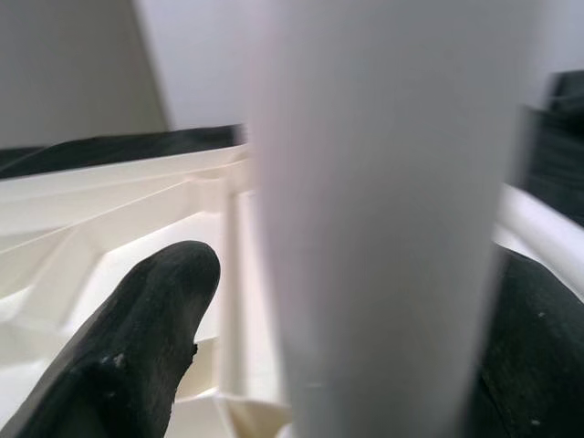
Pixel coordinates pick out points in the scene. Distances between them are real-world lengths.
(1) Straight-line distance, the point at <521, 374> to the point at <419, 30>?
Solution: 5.8 centimeters
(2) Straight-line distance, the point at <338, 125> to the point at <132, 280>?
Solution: 5.4 centimeters
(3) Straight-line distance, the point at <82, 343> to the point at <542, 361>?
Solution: 7.6 centimeters
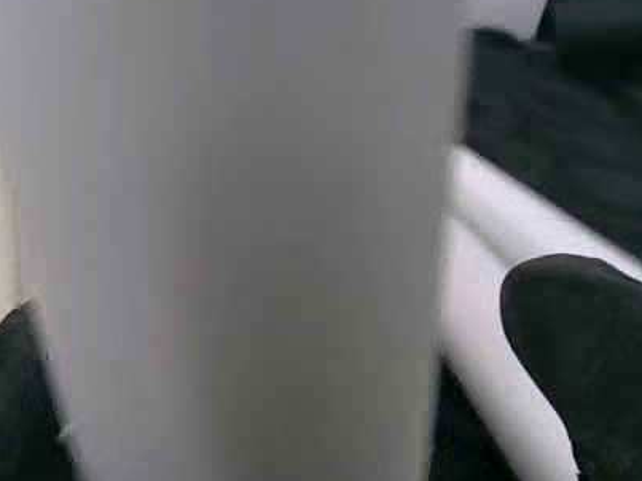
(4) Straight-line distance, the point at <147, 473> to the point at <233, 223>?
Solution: 2.7 centimeters
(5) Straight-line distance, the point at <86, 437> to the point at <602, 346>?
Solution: 5.8 centimeters
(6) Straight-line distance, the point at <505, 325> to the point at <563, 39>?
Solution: 36.7 centimeters
